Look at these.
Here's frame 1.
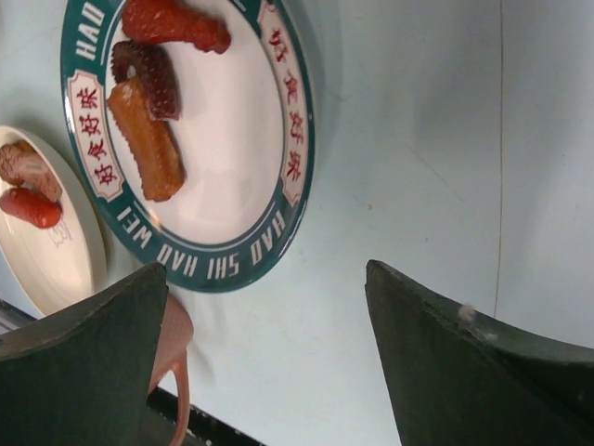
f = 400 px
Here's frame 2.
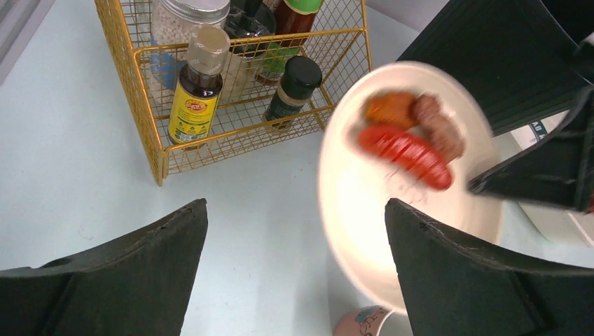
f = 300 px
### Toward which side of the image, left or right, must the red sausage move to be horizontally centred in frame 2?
left

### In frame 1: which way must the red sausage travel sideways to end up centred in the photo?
right

